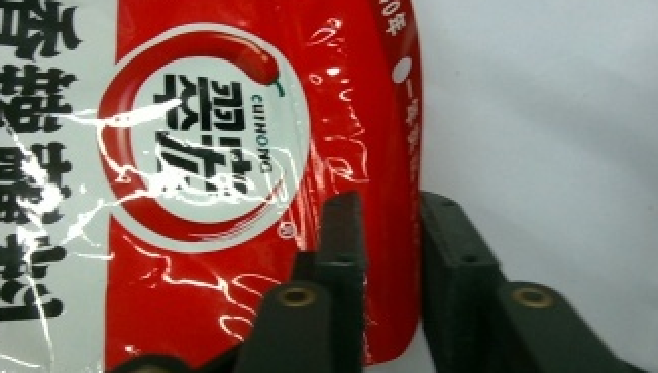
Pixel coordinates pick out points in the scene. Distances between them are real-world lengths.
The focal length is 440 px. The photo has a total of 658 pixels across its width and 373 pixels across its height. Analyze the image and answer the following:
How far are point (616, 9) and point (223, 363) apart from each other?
0.205 m

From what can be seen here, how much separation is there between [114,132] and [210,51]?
4.2 centimetres

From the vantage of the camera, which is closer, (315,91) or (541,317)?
(541,317)

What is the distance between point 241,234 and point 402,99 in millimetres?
64

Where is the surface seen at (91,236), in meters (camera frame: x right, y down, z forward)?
(-0.064, 0.014, 0.120)

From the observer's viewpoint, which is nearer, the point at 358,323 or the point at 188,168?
the point at 358,323

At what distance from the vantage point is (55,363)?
0.342ft

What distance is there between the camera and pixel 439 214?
90 mm

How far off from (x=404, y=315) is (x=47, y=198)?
10.1cm

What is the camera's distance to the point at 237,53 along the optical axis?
0.152 meters

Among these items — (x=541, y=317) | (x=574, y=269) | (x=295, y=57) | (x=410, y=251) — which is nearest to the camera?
(x=541, y=317)

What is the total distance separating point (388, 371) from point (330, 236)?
0.051m

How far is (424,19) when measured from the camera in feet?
0.555

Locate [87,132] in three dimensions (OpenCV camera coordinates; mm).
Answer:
(-72, -16, 133)

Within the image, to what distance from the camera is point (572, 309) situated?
0.064m

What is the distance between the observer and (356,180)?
12.0cm

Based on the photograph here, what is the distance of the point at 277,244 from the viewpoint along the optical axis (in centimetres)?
12.1

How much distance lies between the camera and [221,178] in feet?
0.424

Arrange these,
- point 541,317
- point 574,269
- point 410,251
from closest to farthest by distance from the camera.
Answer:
1. point 541,317
2. point 410,251
3. point 574,269

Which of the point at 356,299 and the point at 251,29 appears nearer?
the point at 356,299

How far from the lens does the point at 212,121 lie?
138mm

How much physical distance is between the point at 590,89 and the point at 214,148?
0.448ft

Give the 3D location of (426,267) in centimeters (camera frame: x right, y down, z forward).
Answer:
(1.9, 1.6, 8.6)
